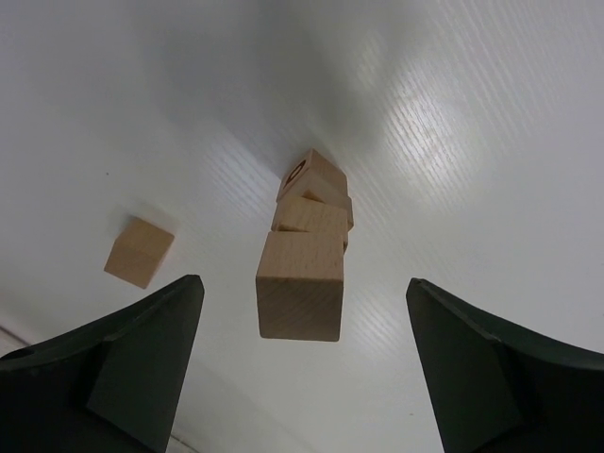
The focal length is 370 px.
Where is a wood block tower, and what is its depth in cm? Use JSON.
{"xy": [300, 269], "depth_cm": 13.0}
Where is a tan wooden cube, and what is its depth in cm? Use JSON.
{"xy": [313, 162], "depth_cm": 20.6}
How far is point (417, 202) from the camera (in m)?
0.24
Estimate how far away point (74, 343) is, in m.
0.08
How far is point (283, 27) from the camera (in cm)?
18.8
